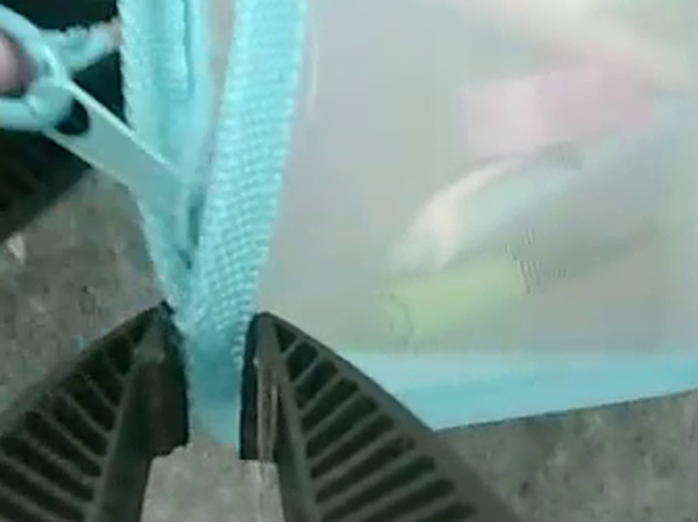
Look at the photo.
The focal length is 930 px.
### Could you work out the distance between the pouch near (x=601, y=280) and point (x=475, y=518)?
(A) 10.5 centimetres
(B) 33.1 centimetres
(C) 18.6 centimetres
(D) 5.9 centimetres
(C)

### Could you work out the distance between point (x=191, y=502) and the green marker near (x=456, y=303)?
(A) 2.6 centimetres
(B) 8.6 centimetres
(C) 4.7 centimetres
(B)

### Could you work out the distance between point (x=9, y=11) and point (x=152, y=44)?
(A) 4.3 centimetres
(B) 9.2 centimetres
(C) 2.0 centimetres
(C)

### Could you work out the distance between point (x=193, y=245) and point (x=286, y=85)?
2.6 centimetres

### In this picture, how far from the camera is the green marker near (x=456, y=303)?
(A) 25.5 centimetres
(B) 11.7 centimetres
(A)

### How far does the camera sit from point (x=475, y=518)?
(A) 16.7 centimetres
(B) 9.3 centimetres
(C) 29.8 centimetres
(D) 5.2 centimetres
(B)

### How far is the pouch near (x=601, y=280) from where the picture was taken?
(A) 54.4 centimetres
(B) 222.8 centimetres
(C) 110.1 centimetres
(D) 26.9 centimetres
(D)

